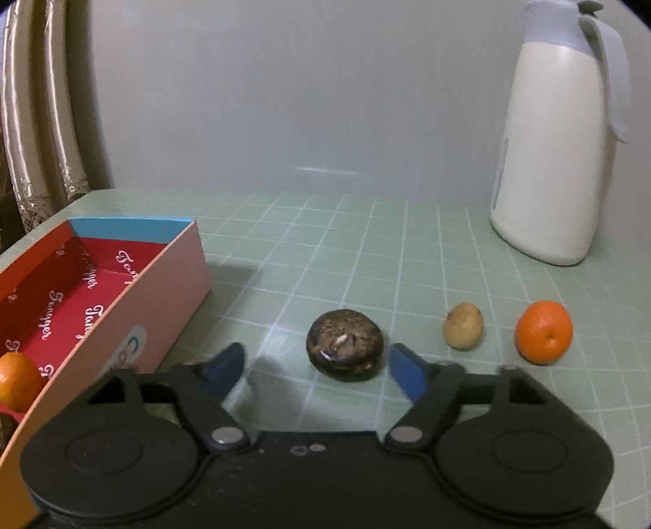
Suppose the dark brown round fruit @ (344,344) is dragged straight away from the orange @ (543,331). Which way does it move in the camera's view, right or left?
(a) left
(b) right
(a)
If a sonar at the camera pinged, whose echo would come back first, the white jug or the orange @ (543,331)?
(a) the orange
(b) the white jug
(a)
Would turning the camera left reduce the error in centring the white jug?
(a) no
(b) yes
(a)
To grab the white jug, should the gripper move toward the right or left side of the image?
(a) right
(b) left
(a)
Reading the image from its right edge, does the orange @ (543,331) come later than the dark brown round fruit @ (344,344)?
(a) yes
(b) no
(b)
